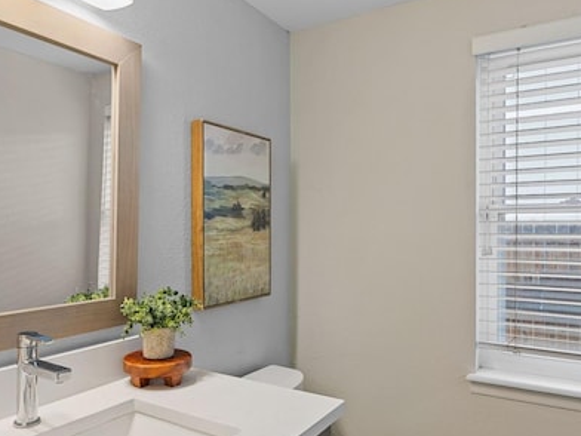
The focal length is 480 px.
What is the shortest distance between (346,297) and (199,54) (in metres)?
1.15

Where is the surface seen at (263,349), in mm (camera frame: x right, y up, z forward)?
(-119, -552, 1983)

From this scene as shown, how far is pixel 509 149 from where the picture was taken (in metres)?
1.85

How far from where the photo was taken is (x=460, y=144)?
1.89 m

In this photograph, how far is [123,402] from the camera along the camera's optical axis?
1115 mm

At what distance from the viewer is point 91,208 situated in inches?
48.8

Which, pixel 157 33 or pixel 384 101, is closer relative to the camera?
pixel 157 33

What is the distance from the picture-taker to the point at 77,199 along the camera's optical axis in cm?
121

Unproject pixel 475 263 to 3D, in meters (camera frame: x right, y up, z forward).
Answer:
(0.68, -0.17, 1.85)

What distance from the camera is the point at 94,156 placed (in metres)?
1.25

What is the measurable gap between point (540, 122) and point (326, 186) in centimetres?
83

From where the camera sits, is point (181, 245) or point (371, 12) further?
point (371, 12)

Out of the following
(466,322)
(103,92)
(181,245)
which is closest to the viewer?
(103,92)

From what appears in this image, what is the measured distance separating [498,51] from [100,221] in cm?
152

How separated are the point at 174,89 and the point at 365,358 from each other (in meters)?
1.32

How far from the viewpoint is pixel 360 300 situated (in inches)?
81.0

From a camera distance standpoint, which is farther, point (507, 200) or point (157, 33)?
point (507, 200)

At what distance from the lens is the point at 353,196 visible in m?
2.09

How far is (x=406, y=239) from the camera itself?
1977mm

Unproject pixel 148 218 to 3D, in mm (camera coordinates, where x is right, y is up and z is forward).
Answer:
(-434, -3, 1433)

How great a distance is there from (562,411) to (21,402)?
168 centimetres

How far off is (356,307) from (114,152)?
122 centimetres

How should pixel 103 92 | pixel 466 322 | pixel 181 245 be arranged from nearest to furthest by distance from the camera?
pixel 103 92, pixel 181 245, pixel 466 322
